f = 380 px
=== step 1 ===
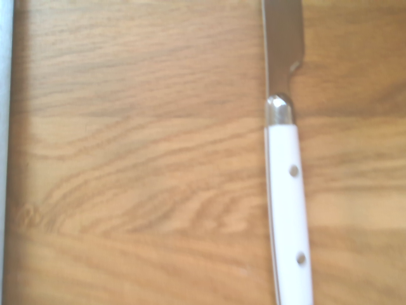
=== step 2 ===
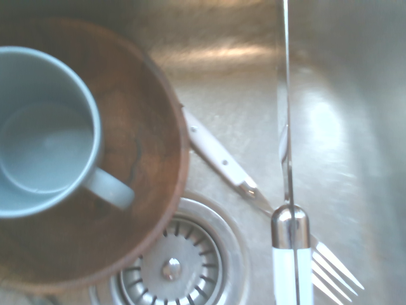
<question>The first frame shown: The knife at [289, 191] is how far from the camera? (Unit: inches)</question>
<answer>approximately 6.1 inches</answer>
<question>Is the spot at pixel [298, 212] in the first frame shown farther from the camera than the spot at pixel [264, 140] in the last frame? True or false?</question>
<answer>false</answer>
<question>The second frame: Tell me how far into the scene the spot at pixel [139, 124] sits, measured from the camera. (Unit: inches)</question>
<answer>approximately 11.3 inches</answer>
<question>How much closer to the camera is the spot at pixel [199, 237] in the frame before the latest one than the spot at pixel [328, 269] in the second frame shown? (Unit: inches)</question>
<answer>5.5 inches</answer>
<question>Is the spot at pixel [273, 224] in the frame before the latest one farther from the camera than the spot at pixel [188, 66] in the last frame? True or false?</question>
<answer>false</answer>
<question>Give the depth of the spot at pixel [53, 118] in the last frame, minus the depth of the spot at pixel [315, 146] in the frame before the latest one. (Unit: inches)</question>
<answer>4.2 inches</answer>
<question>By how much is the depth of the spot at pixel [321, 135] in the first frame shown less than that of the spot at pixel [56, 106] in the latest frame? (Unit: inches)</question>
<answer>4.3 inches</answer>
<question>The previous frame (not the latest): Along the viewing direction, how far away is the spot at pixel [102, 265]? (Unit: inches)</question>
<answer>approximately 6.4 inches</answer>
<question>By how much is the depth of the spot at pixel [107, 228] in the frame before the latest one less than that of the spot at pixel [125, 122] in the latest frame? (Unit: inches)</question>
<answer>5.1 inches</answer>
